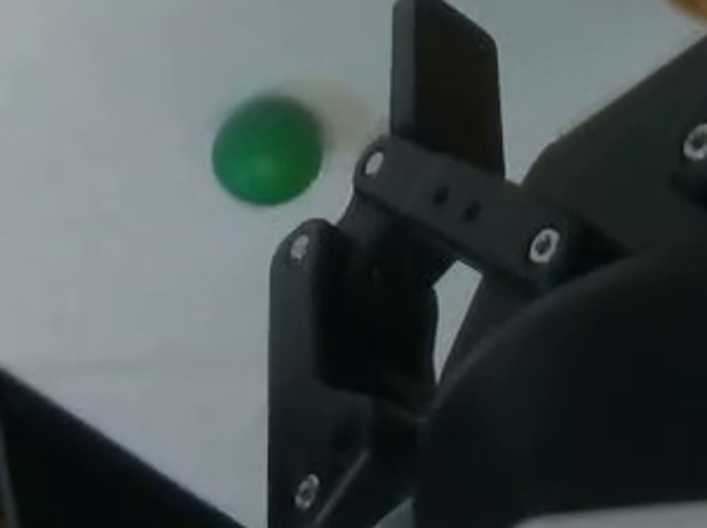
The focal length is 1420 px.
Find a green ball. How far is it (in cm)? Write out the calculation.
Pixel: (266, 149)
Edges: (214, 151), (322, 151)
Span in the image = 322 - 214 = 108 px
Physical span ~ 4.3 cm
Depth = focal length * physical span / span in the image = 1420 * 4.3 / 108 = 56.5 cm
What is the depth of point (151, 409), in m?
0.775
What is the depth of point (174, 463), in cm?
81.8
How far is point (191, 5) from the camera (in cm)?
54.7
